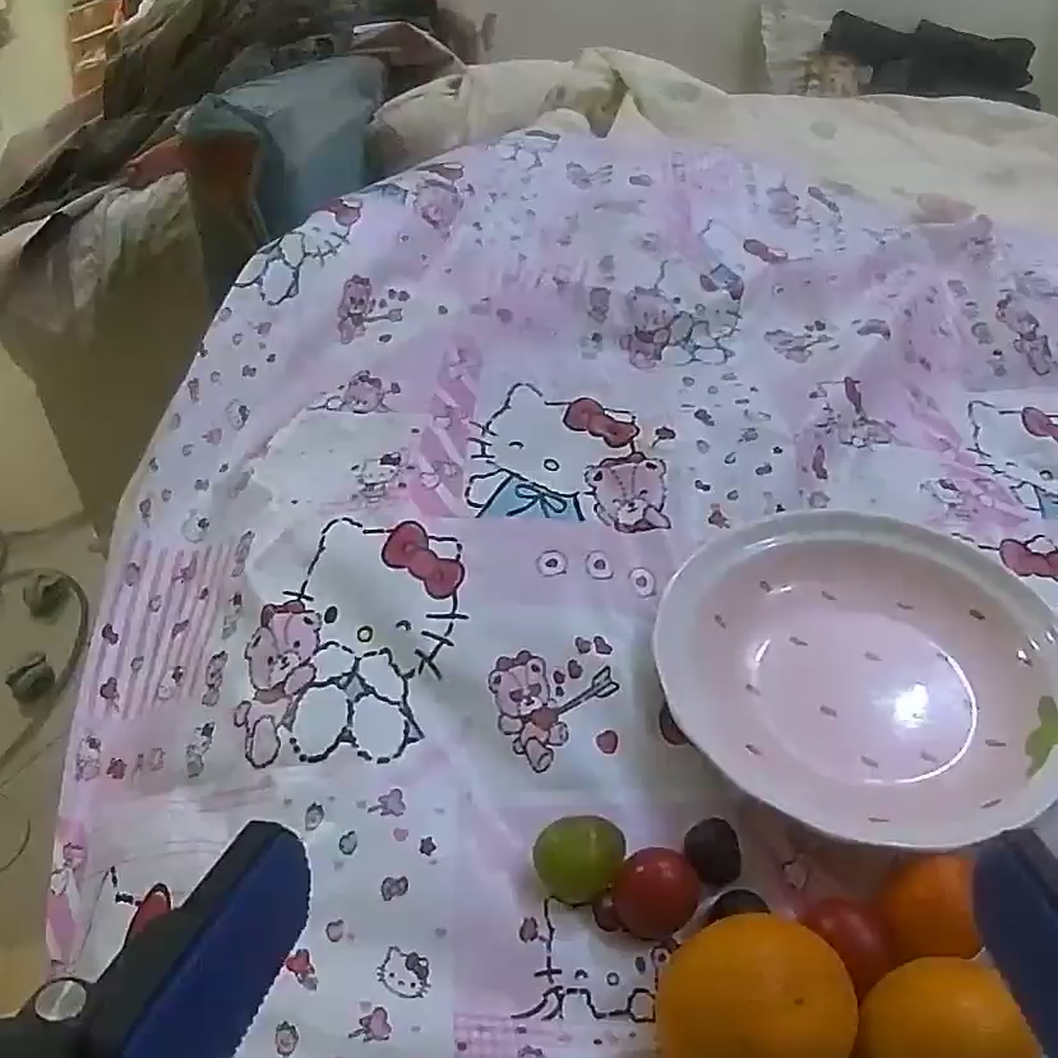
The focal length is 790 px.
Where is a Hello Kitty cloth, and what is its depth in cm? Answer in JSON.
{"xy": [405, 504], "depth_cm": 37.2}
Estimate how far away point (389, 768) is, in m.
0.274
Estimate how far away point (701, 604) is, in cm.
35.5
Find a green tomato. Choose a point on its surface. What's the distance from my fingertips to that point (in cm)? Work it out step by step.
Where the fingertips would meet: at (636, 812), depth ≈ 13.1 cm
Green tomato: at (580, 858), depth ≈ 25.0 cm
Ahead = object depth - fingertip depth = 25.0 - 13.1 = 11.9 cm
Right of the fingertips ≈ -1.9 cm
Down from the fingertips ≈ 4.8 cm
Total distance = √(ahead² + right² + down²) = √(11.9² + (-1.9)² + 4.8²) = 13.0 cm
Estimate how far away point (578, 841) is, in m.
0.253
